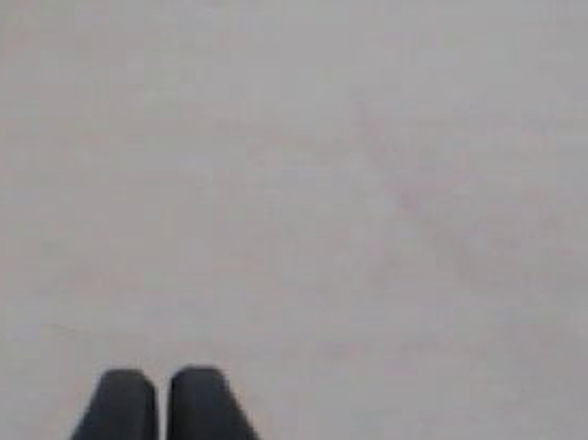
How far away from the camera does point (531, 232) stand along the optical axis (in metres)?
0.43

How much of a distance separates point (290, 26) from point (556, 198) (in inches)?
6.90

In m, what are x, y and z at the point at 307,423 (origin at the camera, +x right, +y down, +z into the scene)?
(0.004, 0.065, 0.344)

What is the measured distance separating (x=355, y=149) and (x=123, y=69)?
0.407 feet

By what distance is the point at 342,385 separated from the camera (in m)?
0.36

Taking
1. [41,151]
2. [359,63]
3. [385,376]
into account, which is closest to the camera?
[385,376]

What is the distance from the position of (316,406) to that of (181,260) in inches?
3.30

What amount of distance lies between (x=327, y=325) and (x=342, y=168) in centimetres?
9.7

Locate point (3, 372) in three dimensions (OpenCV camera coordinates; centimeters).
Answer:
(-9.7, 5.1, 34.8)

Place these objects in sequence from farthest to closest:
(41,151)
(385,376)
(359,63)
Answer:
(359,63), (41,151), (385,376)

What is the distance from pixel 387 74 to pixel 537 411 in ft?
0.70

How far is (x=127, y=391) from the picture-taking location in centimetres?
10.9

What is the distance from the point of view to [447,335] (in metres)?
0.38

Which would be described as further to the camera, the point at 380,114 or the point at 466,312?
the point at 380,114

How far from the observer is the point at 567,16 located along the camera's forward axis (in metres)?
0.58

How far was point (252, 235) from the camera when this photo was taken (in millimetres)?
417

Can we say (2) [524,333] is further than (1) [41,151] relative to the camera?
No

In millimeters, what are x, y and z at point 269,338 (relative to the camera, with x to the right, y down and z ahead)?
(-9, 41, 372)

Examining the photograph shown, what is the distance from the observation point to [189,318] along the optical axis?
0.38 meters

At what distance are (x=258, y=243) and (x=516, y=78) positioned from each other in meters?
0.18

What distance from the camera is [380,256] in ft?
1.35

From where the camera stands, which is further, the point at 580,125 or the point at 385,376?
the point at 580,125

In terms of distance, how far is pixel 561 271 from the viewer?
415mm
